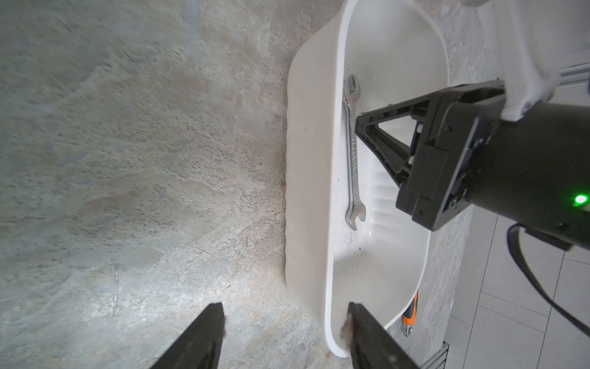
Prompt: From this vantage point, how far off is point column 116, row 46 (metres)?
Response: 0.103

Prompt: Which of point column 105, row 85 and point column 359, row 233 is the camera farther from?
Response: point column 359, row 233

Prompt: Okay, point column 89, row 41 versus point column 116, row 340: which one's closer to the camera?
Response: point column 89, row 41

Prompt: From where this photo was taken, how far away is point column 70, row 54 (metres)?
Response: 0.094

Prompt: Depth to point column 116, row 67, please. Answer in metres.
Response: 0.104

